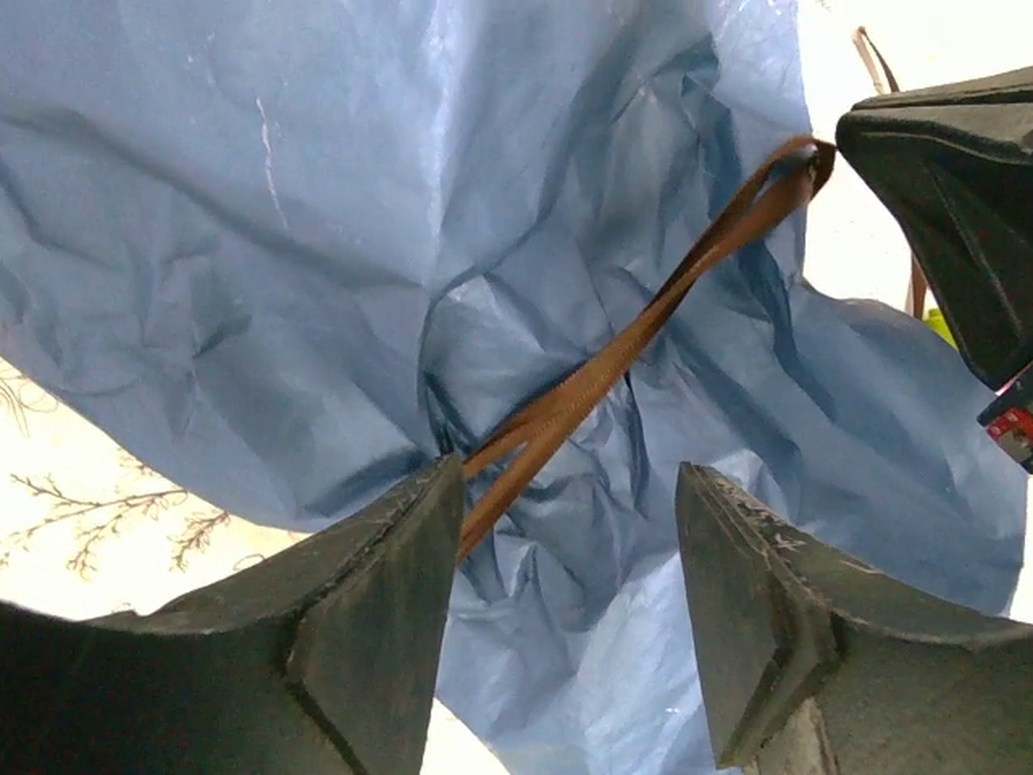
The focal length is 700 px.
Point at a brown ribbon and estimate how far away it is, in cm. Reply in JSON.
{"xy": [788, 178], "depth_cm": 18.4}
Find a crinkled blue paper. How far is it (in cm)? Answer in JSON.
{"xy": [292, 222], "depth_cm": 12.6}
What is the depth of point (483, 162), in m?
0.13
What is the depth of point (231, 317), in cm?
14.9
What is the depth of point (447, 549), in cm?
13.5
